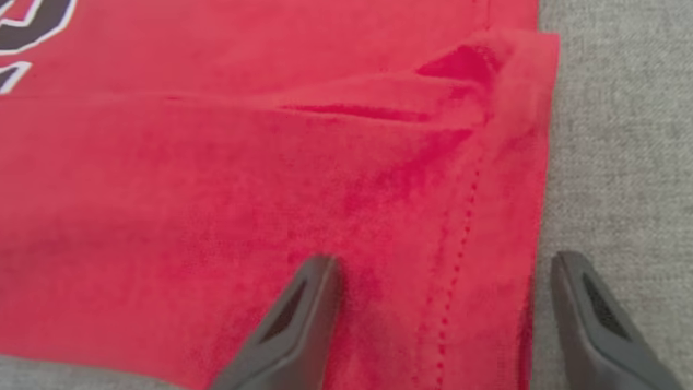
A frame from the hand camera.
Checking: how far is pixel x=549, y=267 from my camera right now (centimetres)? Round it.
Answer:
10 centimetres
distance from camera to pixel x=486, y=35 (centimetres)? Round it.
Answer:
13 centimetres
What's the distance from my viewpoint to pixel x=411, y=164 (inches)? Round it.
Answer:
5 inches
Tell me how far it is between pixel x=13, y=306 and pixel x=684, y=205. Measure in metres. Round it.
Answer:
0.15 metres
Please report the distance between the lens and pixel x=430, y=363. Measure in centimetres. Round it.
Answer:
9 centimetres
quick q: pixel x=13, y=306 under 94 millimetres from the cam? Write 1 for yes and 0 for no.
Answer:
0
